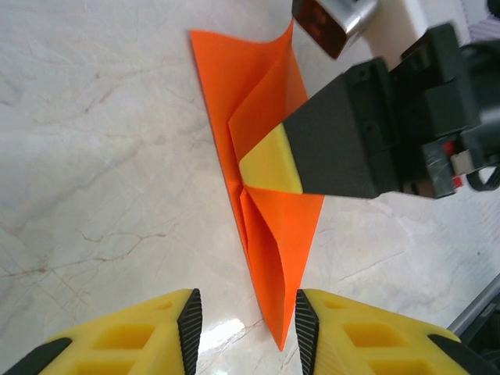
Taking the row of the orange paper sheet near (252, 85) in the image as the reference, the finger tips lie below it.
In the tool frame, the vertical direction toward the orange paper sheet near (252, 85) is up.
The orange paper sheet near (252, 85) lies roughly 15 centimeters from the fingertips.
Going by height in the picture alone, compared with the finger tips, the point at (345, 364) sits lower.
